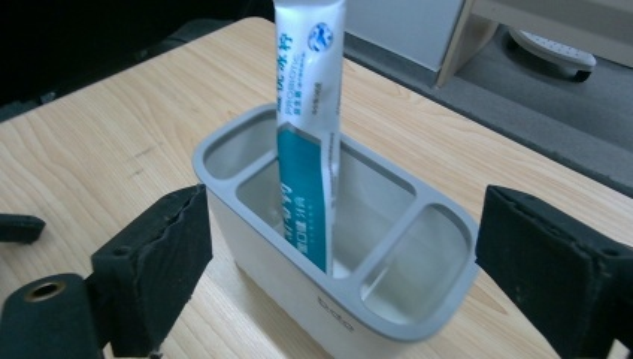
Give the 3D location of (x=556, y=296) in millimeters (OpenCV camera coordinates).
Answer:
(50, 24, 67)

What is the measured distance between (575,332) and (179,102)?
1.295 feet

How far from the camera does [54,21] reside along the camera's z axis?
110.9 centimetres

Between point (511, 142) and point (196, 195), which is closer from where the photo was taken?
point (196, 195)

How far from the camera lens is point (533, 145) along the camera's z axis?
120.6cm

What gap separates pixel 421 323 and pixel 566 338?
0.065 m

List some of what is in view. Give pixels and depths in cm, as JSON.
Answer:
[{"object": "tube", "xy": [309, 135], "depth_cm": 16.5}]

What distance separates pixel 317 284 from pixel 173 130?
0.279 metres

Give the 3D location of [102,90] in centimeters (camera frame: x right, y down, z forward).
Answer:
(-25.5, -10.8, 38.5)

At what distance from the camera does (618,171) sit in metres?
1.140

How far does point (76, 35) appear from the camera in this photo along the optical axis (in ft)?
3.890

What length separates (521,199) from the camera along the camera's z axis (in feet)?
0.259

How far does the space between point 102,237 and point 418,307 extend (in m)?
0.253

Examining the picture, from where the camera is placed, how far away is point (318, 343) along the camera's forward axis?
221 millimetres

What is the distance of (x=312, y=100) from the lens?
0.156 m

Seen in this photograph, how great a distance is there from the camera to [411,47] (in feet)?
4.559

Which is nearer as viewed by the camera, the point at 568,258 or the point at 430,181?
the point at 568,258

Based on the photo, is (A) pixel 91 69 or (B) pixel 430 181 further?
(A) pixel 91 69
